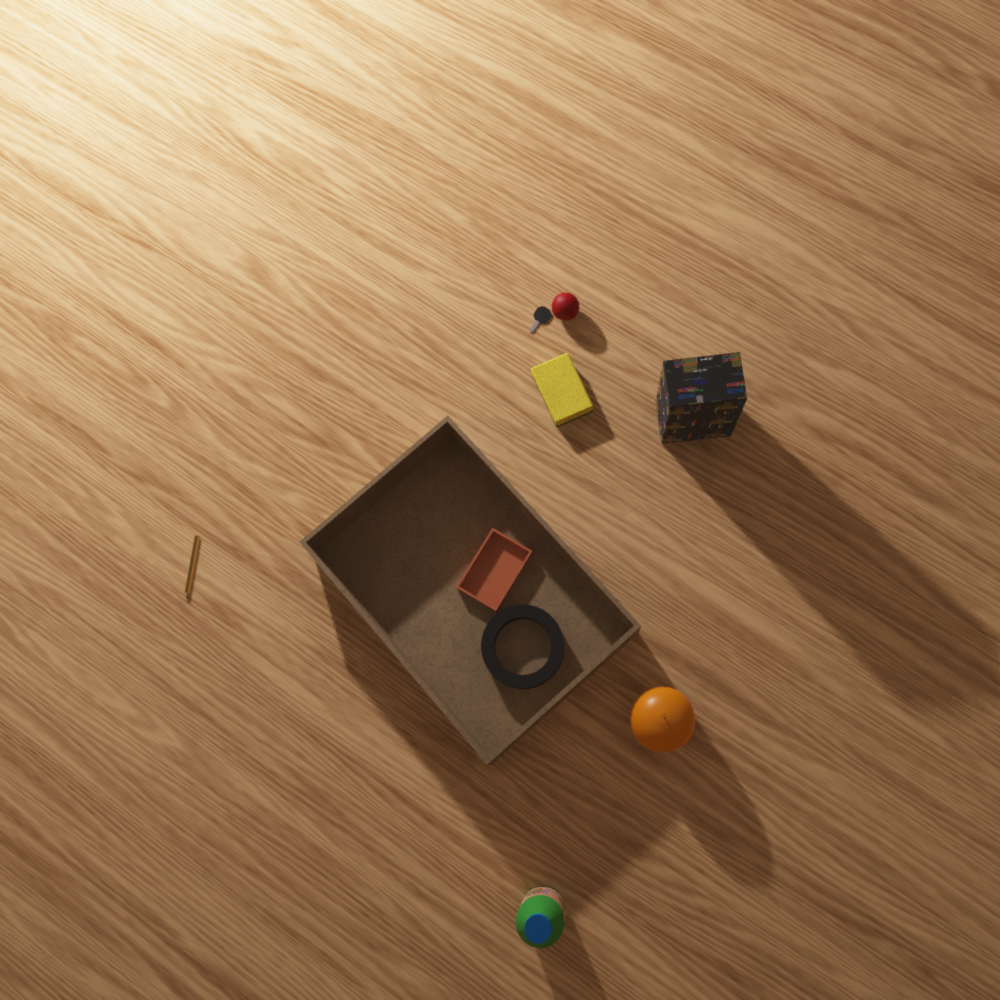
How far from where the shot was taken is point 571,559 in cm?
144.9

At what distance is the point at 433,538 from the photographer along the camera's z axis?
152.4 cm

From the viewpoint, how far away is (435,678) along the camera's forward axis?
147.9 centimetres

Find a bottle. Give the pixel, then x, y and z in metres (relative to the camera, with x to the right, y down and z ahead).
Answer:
[541, 917], at (0.046, 0.464, 1.230)

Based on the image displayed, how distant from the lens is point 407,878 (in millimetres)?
1424

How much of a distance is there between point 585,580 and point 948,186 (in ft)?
2.550

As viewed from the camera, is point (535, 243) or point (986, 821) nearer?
point (986, 821)

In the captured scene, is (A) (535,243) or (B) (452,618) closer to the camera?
(B) (452,618)

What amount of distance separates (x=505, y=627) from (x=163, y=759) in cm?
49.1

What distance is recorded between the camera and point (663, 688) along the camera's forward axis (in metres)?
1.403

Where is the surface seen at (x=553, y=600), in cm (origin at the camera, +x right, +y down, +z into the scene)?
(7.2, 13.5, 149.2)

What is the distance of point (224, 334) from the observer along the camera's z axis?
5.327ft

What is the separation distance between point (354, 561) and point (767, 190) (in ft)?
2.628

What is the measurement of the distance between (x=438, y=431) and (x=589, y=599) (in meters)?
0.304

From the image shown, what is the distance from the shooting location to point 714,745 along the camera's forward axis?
1.435 m

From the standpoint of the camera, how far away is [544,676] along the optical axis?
4.741ft

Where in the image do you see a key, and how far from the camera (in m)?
[540,317], 1.589 m

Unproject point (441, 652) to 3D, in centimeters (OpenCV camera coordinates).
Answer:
(-7.8, 20.5, 148.7)

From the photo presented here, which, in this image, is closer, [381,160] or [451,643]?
[451,643]
